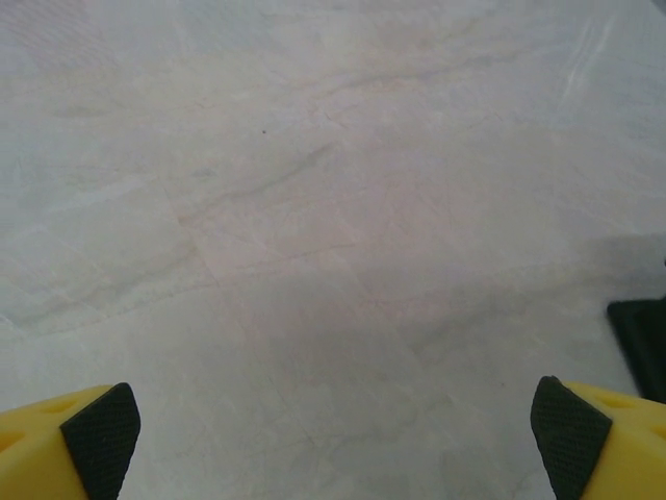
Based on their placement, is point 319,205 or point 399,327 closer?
point 399,327

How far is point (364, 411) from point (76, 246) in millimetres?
172

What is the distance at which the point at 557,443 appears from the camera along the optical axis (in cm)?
8.3

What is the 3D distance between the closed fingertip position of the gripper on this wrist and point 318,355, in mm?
82

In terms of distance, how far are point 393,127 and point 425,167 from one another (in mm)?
35

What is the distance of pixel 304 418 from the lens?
162 millimetres

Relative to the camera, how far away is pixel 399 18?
302mm

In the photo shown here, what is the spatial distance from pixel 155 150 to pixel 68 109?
0.283 ft

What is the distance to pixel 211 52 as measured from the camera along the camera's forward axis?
0.300m

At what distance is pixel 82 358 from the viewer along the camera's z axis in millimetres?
183

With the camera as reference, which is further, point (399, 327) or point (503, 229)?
point (503, 229)

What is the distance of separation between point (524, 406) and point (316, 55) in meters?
0.251

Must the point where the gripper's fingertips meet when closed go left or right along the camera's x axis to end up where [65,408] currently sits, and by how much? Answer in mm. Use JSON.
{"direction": "left", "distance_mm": 52}

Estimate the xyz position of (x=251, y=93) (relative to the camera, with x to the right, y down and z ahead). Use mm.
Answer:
(-51, -105, 271)

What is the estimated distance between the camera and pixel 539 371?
16.3cm

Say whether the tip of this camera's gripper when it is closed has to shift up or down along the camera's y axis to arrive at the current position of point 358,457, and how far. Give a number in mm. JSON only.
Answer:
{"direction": "down", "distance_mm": 42}

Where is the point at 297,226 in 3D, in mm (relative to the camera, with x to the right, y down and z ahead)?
(-16, -13, 211)

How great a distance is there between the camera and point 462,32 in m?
0.287

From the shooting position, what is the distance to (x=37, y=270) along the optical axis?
21.0 centimetres

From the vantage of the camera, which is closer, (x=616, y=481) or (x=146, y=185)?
(x=616, y=481)

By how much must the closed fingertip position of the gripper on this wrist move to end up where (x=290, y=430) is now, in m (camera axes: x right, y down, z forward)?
(-0.016, 0.035, 0.067)

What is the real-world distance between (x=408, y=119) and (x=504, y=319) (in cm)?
13.2

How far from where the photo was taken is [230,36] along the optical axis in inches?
12.14

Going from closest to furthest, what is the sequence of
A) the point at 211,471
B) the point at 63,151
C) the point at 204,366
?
the point at 211,471 → the point at 204,366 → the point at 63,151

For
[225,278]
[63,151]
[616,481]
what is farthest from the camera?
[63,151]

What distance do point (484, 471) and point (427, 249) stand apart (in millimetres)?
95

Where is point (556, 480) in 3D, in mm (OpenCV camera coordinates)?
(47, 47, 84)
